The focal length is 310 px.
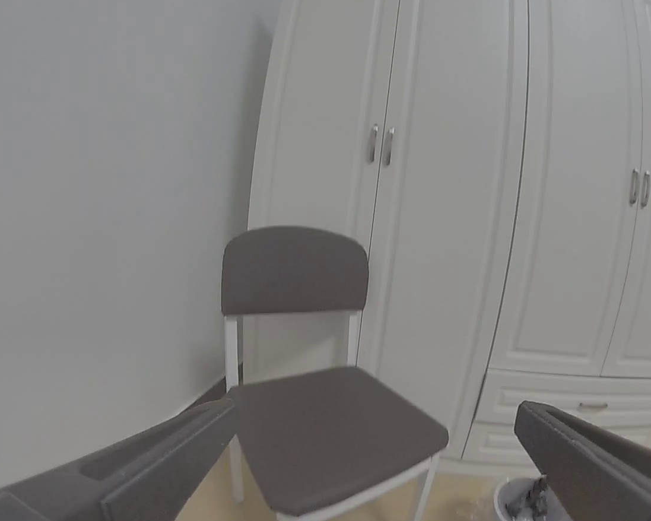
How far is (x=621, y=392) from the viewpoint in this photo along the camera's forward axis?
67.2cm

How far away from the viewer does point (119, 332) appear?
787 millimetres

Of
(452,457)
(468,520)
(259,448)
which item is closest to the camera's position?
(259,448)

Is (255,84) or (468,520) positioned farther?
(255,84)

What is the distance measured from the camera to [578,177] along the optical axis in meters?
0.666

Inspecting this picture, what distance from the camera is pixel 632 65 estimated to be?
544 millimetres

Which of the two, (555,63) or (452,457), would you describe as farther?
(452,457)

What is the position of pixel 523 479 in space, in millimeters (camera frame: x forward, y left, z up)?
(593, -493, -584)

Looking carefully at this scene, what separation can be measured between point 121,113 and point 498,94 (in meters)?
1.011

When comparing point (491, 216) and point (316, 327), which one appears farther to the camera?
point (316, 327)

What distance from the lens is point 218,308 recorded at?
1.237m

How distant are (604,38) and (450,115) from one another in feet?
1.947

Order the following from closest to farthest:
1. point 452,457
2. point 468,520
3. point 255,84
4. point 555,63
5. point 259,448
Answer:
point 259,448 → point 555,63 → point 468,520 → point 452,457 → point 255,84

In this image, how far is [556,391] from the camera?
0.744 m

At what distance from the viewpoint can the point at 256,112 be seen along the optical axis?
1.273 metres

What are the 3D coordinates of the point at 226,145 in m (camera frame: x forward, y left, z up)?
(1.135, 0.389, 0.439)

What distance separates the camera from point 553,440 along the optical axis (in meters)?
0.056

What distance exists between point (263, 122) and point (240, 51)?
0.448 m

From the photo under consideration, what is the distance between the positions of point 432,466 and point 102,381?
33.86 inches

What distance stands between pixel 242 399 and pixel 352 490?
12.42 inches

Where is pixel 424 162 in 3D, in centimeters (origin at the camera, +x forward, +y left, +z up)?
(79.4, -26.8, 27.1)

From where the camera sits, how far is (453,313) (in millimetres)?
827

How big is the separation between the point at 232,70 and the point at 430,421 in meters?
1.307
